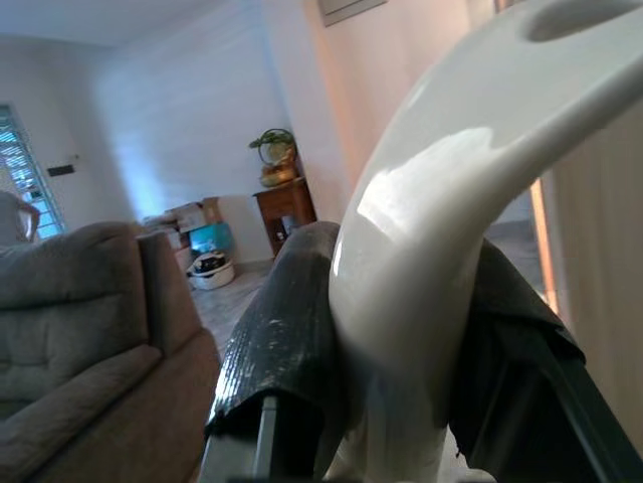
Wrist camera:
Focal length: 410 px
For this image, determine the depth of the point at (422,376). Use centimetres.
approx. 6.2 cm

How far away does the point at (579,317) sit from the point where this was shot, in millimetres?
approx. 871 mm

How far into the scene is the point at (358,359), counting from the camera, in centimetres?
approx. 6.0 cm

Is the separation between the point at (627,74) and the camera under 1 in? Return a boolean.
false

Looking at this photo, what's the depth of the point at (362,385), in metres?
approx. 0.062 m

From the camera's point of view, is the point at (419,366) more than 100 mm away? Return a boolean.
false

